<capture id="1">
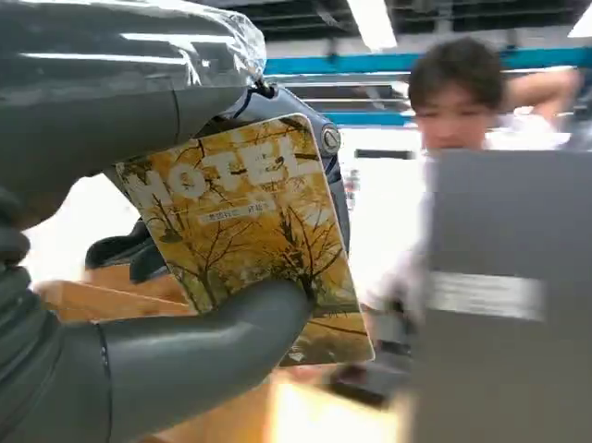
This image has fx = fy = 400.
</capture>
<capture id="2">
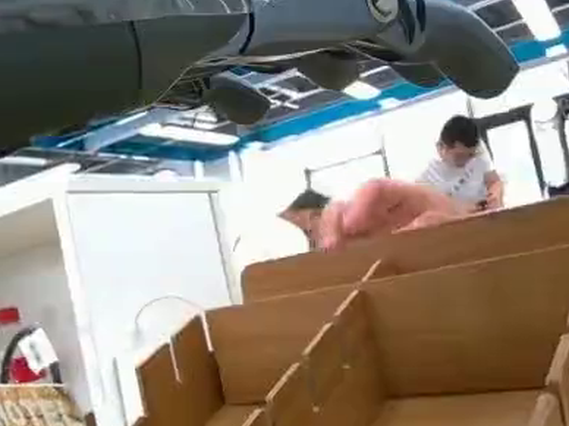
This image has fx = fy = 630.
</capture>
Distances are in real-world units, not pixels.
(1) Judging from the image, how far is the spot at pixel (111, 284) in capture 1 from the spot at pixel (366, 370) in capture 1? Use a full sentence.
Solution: The 3D distance between the spot at pixel (111, 284) in capture 1 and the spot at pixel (366, 370) in capture 1 comes to 30.1 centimetres.
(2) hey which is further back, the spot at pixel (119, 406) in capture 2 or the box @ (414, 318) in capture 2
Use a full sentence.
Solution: From the camera's viewpoint, the farther of the spot at pixel (119, 406) in capture 2 and the box @ (414, 318) in capture 2 is the spot at pixel (119, 406) in capture 2.
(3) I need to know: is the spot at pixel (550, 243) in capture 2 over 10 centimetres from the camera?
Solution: yep
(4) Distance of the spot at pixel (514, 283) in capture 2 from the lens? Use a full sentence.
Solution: Looking through the camera, the spot at pixel (514, 283) in capture 2 is about 23.6 centimetres away.
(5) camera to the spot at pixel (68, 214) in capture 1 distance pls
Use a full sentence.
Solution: The z-distance from the camera to the spot at pixel (68, 214) in capture 1 is 56.3 centimetres.
